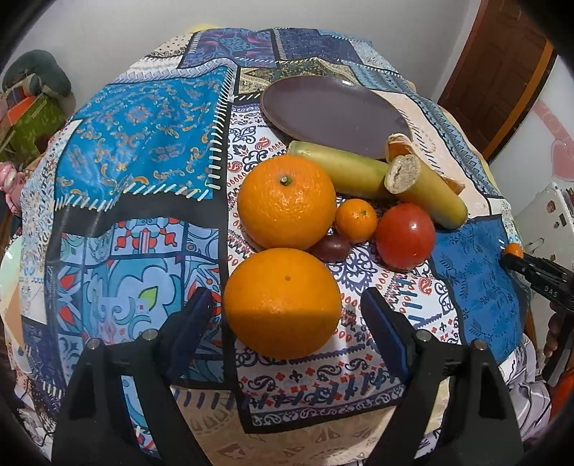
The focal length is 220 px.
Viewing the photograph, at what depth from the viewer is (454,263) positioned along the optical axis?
166mm

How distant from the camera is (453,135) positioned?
0.301 m

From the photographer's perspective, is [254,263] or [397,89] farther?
[397,89]

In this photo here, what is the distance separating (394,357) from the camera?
67 mm

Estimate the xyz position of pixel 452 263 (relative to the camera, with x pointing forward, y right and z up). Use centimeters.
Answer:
(16.5, 15.5, -3.0)

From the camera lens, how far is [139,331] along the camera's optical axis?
11.3 cm

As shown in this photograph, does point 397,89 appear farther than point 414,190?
Yes

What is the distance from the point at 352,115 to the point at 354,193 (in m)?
0.146

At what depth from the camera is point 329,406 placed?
0.310 feet

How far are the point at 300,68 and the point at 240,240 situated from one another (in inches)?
14.18

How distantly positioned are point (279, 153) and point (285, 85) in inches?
5.46

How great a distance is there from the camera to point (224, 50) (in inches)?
12.20

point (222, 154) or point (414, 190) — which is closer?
point (414, 190)

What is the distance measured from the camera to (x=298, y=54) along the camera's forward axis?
367 millimetres

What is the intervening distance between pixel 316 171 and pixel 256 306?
90mm

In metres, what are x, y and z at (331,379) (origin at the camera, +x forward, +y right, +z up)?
(0.101, 0.024, -0.083)

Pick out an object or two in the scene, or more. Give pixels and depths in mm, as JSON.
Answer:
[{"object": "dark plum", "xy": [330, 247], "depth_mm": 154}, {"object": "small mandarin", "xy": [356, 219], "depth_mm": 154}, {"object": "purple plate", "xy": [333, 114], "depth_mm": 252}, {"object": "patchwork cloth", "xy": [136, 143], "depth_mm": 187}, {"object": "red tomato", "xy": [405, 236], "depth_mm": 133}]

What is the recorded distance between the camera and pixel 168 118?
0.691ft
